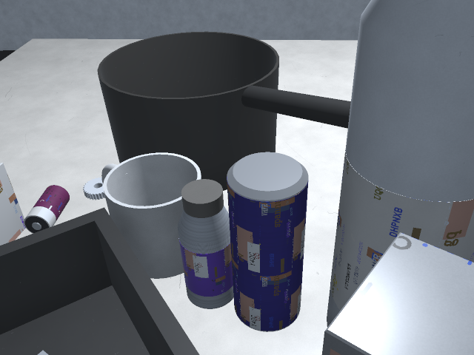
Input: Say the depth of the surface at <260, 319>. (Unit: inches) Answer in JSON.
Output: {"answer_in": 13.7}
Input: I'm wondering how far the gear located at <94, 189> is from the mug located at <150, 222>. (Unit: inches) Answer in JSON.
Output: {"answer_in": 6.4}
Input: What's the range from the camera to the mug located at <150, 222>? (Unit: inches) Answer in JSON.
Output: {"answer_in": 14.7}
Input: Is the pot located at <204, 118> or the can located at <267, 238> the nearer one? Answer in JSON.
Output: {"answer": "can"}
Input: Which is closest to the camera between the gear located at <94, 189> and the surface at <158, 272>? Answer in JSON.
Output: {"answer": "surface at <158, 272>"}
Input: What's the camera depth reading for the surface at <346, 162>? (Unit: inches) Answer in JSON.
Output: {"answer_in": 10.9}
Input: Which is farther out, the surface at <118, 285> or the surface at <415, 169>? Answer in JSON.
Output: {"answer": "surface at <118, 285>"}
